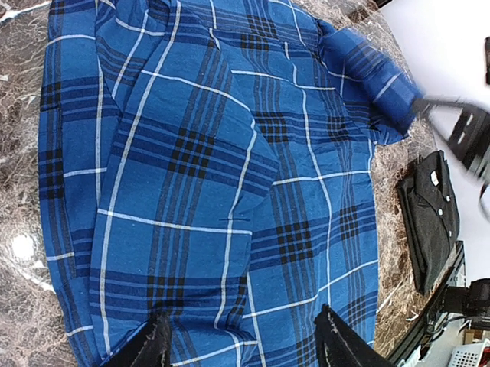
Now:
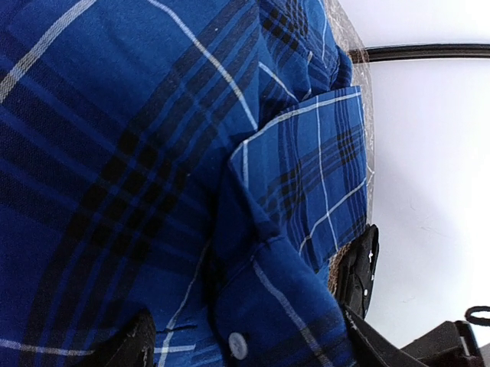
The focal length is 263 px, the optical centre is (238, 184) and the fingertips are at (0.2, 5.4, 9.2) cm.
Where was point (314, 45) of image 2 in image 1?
[287, 36]
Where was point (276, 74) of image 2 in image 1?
[259, 71]
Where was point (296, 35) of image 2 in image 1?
[265, 40]
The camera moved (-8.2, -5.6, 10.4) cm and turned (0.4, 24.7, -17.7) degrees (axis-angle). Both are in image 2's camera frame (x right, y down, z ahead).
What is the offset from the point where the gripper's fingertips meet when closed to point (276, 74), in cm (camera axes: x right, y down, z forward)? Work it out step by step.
In image 1: (259, 71)
Lens distortion: small
Corrected for the turn = (259, 71) rotated by (-0.4, -24.7, 17.7) degrees = (179, 64)
Shift in x = 179 - 276 = -97 px
Pixels from centre = 179 - 238 = -59 px
Depth = (focal length · move right - pixels from centre · move ahead) / shift = (263 · (-8.2) - (-59) · 10.4) / (-97) = (-2156.6 - (-613.6)) / (-97) = -1543 / (-97) = 15.9 cm
Right of the camera ≈ 2.5 cm
Down from the camera ≈ -7.2 cm
Offset = (right, down, depth) - fingertips = (2.5, -7.2, 15.9) - (0.2, 5.4, 9.2) = (2.3, -12.6, 6.7) cm
Would the fingertips close on that exact spot? no
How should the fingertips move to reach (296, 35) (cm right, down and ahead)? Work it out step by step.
In image 1: (265, 40)
Lens distortion: large, but it has little effect on this depth
Corrected for the turn = (265, 40) rotated by (-0.4, -24.7, 17.7) degrees = (195, 38)
Shift in x = 195 - 296 = -101 px
Pixels from centre = 195 - 238 = -43 px
Depth = (focal length · move right - pixels from centre · move ahead) / shift = (263 · (-8.2) - (-43) · 10.4) / (-101) = (-2156.6 - (-447.2)) / (-101) = -1709.4 / (-101) = 16.9 cm
Right of the camera ≈ 4.3 cm
Down from the camera ≈ -11.0 cm
Offset = (right, down, depth) - fingertips = (4.3, -11.0, 16.9) - (0.2, 5.4, 9.2) = (4.1, -16.4, 7.7) cm
Would the fingertips close on that exact spot? no
